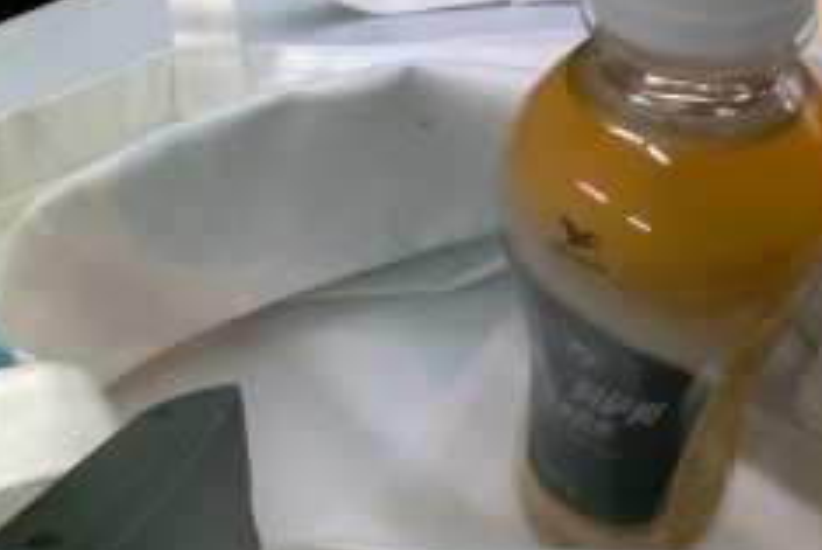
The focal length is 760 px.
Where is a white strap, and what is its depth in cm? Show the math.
Location: (215, 12)
Endpoints: (173, 35), (236, 29)
Apparent size = √((236 − 173)² + (35 − 29)²) = 63 px
Real size ≈ 2.2 cm
Depth = focal length × real size / apparent size = 760 × 2.2 / 63 = 26.5 cm
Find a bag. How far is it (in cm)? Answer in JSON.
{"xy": [211, 222], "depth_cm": 22.3}
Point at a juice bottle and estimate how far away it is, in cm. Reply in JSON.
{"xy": [680, 176], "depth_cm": 10.8}
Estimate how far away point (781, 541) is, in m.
0.216
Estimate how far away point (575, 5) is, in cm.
37.3
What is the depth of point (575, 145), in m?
0.114
